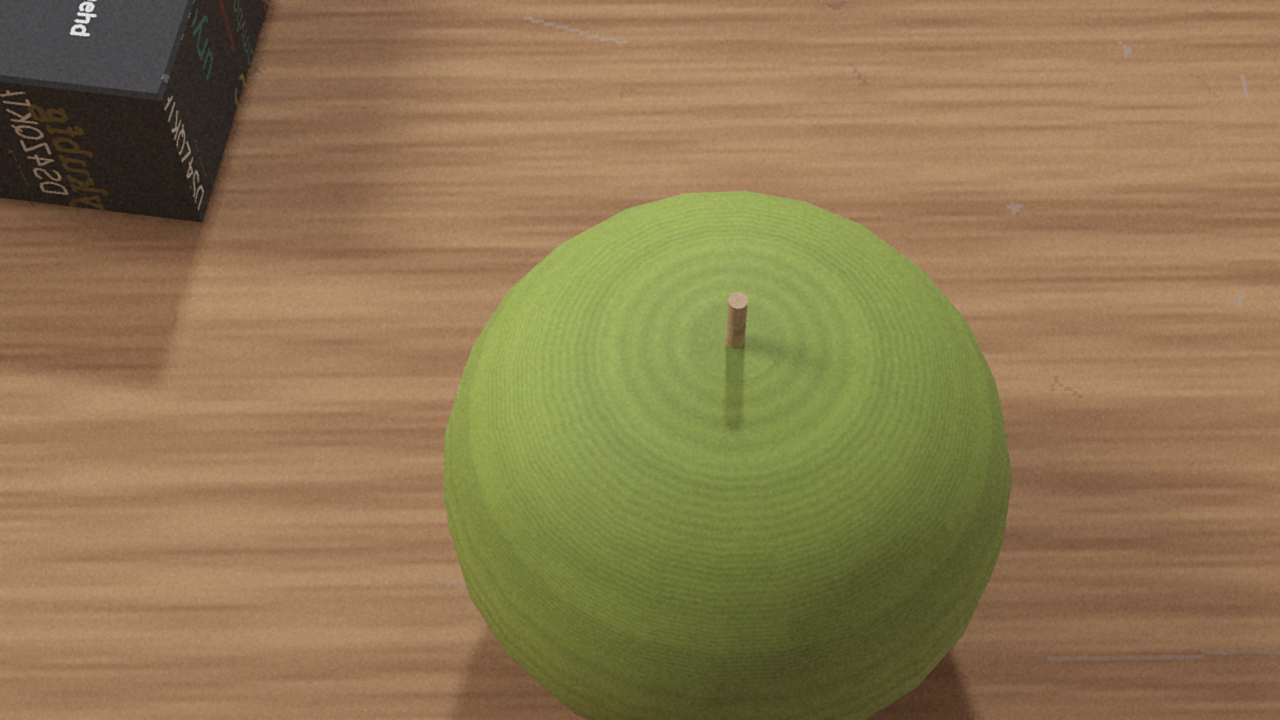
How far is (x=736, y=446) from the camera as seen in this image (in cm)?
26.7

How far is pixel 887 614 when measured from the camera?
0.901 ft

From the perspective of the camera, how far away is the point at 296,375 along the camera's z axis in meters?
0.359

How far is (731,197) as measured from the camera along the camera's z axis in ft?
0.977

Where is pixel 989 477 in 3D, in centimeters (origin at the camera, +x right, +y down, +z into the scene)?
(4.8, 1.6, 28.5)

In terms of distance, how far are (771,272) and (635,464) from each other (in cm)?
3.3

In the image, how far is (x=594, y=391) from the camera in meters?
0.273

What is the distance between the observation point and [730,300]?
0.867 ft

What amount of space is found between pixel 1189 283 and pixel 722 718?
0.453 ft

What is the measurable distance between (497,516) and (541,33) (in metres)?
0.143

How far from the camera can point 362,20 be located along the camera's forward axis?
0.398 metres

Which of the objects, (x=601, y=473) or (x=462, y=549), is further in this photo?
(x=462, y=549)

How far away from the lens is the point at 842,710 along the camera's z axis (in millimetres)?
284

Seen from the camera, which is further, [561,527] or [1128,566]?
[1128,566]

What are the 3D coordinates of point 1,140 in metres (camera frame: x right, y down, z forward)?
(-0.111, -0.038, 0.360)

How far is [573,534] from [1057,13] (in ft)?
0.586

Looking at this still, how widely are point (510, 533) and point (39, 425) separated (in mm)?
114

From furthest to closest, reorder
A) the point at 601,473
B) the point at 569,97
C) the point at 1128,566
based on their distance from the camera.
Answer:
the point at 569,97
the point at 1128,566
the point at 601,473

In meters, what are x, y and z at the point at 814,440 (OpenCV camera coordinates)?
(0.023, 0.010, 0.268)

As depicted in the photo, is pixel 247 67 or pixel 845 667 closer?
pixel 845 667

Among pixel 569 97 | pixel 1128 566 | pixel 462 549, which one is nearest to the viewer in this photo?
pixel 462 549

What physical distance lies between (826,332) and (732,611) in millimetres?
39

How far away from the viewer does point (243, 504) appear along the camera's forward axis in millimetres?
346
